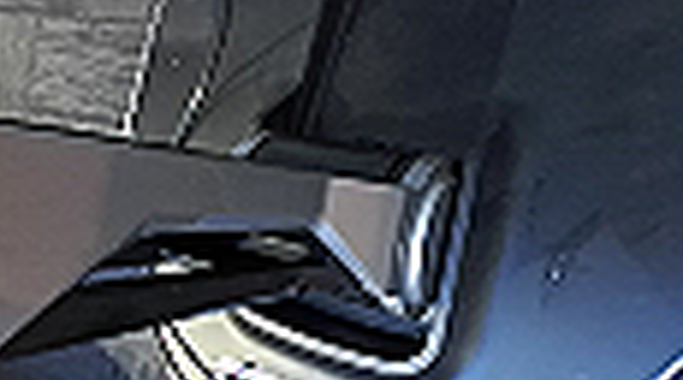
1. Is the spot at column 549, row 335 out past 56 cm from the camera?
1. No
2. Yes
1
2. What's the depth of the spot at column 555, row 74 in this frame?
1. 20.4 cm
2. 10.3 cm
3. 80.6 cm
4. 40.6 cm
4
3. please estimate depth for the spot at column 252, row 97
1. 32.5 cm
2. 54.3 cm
2
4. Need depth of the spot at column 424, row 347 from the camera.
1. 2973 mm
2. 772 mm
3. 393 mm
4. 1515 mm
3
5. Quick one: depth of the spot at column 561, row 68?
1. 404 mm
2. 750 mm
1
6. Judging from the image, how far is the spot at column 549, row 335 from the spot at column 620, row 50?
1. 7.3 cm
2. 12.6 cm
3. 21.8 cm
3
